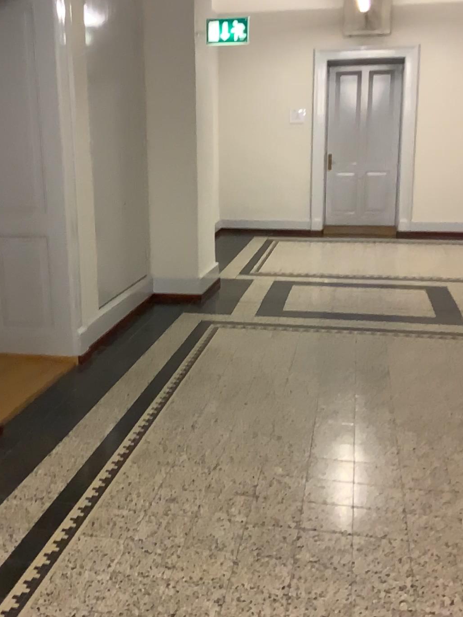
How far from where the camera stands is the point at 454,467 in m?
3.24

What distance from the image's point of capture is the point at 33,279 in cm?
450

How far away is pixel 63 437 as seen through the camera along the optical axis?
11.5ft

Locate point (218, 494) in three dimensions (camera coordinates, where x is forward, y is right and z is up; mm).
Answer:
(3000, -53, -769)

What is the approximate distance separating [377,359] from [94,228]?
6.82 feet

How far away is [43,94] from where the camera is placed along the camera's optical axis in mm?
4196

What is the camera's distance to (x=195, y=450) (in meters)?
3.39

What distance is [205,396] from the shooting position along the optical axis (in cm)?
403

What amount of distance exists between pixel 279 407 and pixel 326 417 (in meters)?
0.27

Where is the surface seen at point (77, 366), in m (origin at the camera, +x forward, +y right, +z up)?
(4.48, -0.97, -0.37)

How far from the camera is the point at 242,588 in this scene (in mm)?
2399

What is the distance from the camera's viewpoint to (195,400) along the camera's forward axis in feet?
13.1

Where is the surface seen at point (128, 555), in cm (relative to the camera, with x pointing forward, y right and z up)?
(257, -37, -87)

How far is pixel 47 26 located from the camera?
410 cm

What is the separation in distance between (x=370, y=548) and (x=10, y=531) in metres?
1.33
